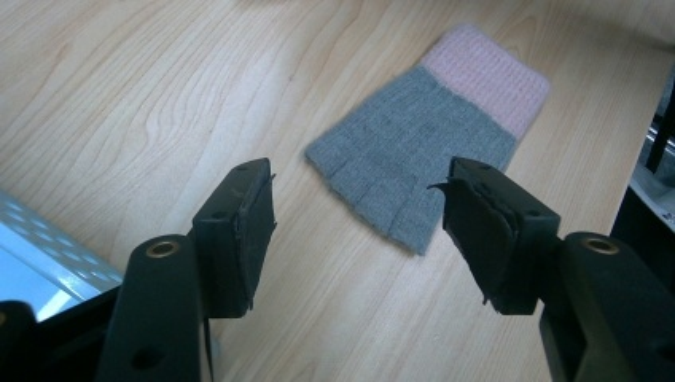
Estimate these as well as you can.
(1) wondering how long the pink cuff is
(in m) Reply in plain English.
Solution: It measures roughly 0.088m.
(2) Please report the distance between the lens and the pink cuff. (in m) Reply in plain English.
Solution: It's roughly 0.252m from the lens.
